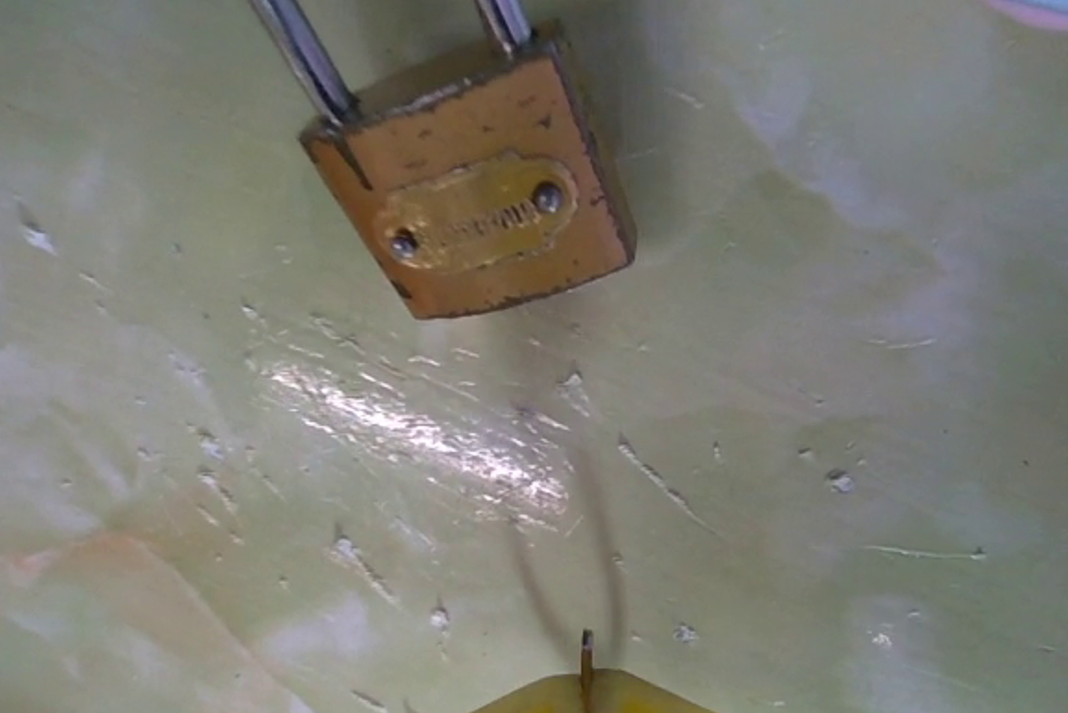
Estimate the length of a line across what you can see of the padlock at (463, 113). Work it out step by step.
Real size ≈ 2.9 cm
Edges: (319, 168), (577, 70)
Size in the image = √((577 - 319)² + (168 - 70)²) = 276 px
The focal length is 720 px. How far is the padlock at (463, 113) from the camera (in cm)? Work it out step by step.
Distance = focal length · real size / size in the image = 720 · 2.9 / 276 = 7.6 cm
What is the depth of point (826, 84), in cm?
8.1
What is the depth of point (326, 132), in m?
0.074
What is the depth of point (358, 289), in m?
0.102
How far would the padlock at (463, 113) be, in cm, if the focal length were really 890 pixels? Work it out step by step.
Distance = focal length · real size / size in the image = 890 · 2.9 / 276 = 9.4 cm
